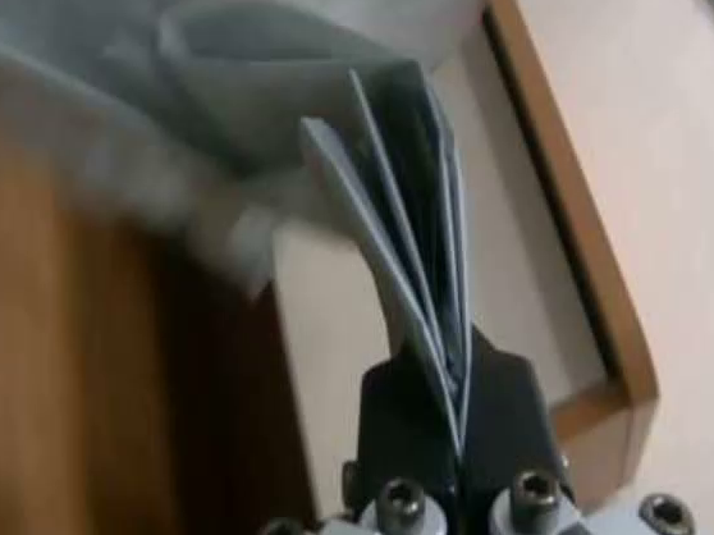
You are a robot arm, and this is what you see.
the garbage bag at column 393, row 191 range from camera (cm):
12.2
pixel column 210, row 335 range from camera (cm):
68.9
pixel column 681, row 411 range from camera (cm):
56.4
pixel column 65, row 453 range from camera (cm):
46.3
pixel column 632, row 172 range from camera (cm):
63.5
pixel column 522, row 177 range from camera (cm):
30.9
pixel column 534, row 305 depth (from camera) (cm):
29.4
